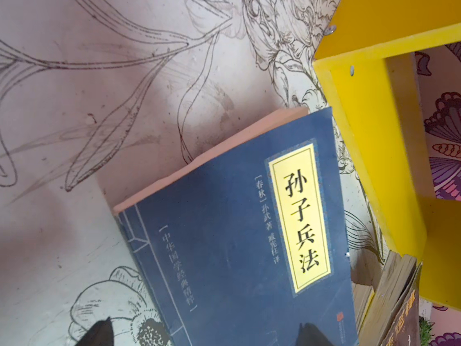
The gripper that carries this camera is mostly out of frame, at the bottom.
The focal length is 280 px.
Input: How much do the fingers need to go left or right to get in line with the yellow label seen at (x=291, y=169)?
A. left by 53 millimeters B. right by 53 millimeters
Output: B.
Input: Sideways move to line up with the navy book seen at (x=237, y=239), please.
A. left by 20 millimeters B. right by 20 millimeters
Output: B.
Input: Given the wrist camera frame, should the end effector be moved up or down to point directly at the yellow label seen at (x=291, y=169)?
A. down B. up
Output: B.
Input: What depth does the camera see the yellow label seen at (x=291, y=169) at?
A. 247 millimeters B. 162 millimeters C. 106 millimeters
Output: B.
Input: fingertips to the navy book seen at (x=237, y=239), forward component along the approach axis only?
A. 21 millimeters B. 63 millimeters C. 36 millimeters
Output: B.
